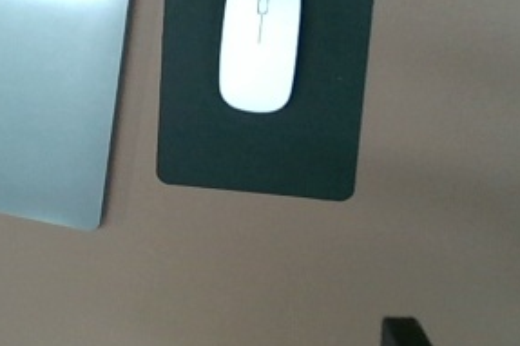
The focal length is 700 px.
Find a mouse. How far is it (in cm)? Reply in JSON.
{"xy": [261, 6], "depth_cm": 53.3}
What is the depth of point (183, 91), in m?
0.575
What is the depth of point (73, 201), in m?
0.596
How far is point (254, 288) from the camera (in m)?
0.600
